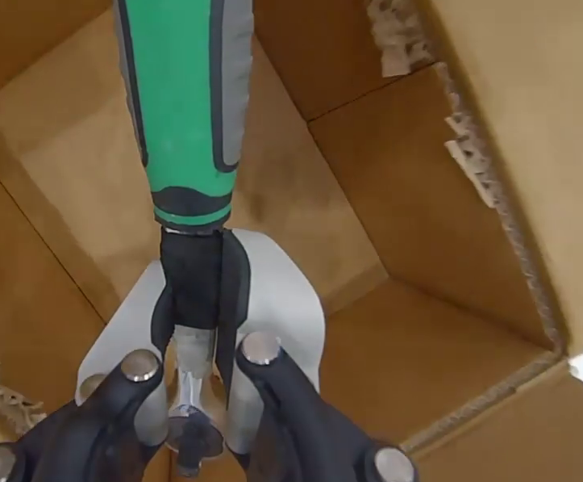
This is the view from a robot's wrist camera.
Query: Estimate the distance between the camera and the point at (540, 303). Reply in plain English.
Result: The point at (540, 303) sits 7.8 inches from the camera.
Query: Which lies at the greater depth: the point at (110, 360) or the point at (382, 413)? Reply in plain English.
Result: Between the point at (110, 360) and the point at (382, 413), the object deeper in the scene is the point at (382, 413).
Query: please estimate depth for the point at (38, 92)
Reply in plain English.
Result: The point at (38, 92) sits 9.9 inches from the camera.
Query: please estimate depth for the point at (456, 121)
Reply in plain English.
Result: The point at (456, 121) appears at a camera distance of 6.7 inches.
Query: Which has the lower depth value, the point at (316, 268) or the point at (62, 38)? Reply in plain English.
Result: Of the two, the point at (316, 268) and the point at (62, 38), the one nearest the camera is the point at (62, 38).
